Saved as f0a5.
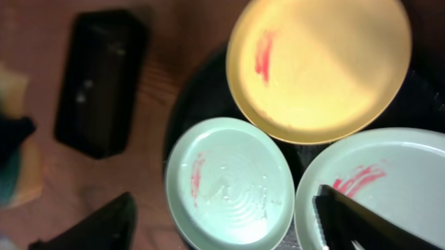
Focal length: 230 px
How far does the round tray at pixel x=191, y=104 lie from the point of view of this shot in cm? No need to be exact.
The round tray at pixel x=191, y=104 lies at roughly 35 centimeters from the camera.
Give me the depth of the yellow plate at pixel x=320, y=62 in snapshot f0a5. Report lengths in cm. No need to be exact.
From the look of it, the yellow plate at pixel x=320, y=62 in snapshot f0a5 is 25 centimeters from the camera.
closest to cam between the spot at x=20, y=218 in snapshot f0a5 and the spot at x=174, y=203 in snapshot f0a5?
Comparing the spot at x=20, y=218 in snapshot f0a5 and the spot at x=174, y=203 in snapshot f0a5, the smaller distance from the camera belongs to the spot at x=174, y=203 in snapshot f0a5.
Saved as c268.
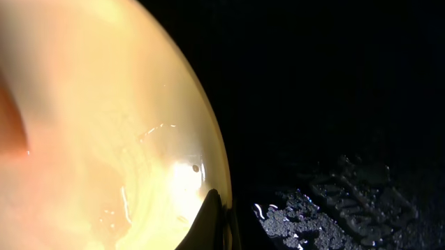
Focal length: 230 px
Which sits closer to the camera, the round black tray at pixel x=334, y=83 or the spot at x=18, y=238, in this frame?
Looking at the round black tray at pixel x=334, y=83 and the spot at x=18, y=238, the camera sits closer to the round black tray at pixel x=334, y=83.
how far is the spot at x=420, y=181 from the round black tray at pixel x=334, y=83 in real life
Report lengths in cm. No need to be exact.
The real-world distance between the round black tray at pixel x=334, y=83 and the spot at x=420, y=181 is approximately 5 centimeters.
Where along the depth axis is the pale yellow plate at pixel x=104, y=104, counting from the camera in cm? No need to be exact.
Seen from the camera, the pale yellow plate at pixel x=104, y=104 lies at a depth of 10 centimeters.
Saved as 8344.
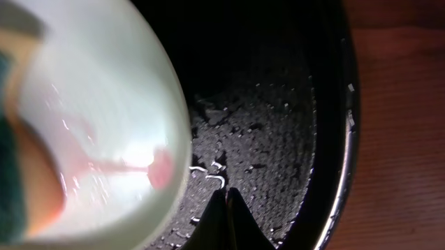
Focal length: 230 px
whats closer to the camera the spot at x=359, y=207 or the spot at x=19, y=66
Of the spot at x=359, y=207 and the spot at x=19, y=66, the lower depth value goes to the spot at x=19, y=66.
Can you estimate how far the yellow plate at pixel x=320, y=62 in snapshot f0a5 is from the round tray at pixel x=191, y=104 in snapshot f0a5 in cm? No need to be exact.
Going straight from the round tray at pixel x=191, y=104 in snapshot f0a5 to the yellow plate at pixel x=320, y=62 in snapshot f0a5 covers 19 centimeters.
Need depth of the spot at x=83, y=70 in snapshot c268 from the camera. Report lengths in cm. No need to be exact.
From the look of it, the spot at x=83, y=70 in snapshot c268 is 10 centimeters from the camera.
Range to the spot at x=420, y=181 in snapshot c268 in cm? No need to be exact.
From where the picture was taken, the spot at x=420, y=181 in snapshot c268 is about 8 centimeters away.
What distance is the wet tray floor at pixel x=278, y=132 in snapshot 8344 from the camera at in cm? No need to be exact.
From where the picture was taken, the wet tray floor at pixel x=278, y=132 in snapshot 8344 is about 14 centimeters away.
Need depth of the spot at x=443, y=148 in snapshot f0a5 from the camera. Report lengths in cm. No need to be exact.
The spot at x=443, y=148 in snapshot f0a5 has a depth from the camera of 20 centimeters.
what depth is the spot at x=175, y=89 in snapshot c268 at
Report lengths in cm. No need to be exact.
The z-distance from the camera to the spot at x=175, y=89 in snapshot c268 is 9 centimeters.
